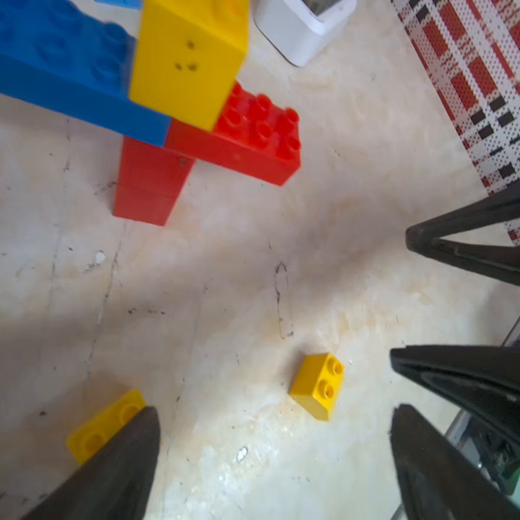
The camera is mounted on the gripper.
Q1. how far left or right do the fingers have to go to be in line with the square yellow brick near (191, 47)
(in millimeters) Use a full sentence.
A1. The side-to-side move that centers the gripper on the square yellow brick near (191, 47) is 27 millimeters to the left.

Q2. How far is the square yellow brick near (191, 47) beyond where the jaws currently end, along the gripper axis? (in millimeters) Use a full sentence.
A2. The axial distance from the jaws to the square yellow brick near (191, 47) is 48 millimeters.

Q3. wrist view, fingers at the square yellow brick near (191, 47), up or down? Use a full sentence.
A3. In the camera picture, the vertical way to aim at the square yellow brick near (191, 47) is up.

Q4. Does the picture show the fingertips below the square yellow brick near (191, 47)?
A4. Yes.

